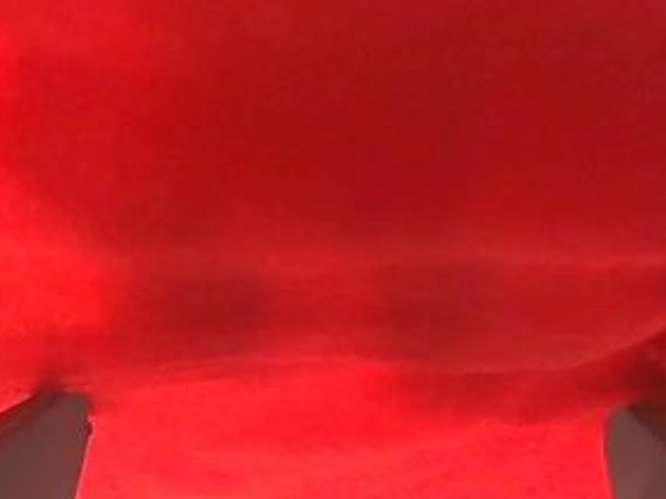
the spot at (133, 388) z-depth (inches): 6
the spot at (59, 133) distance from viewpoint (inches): 5
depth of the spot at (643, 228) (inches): 5
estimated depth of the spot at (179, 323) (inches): 6
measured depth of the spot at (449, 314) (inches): 6
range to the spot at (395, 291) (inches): 5
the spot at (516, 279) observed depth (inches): 5
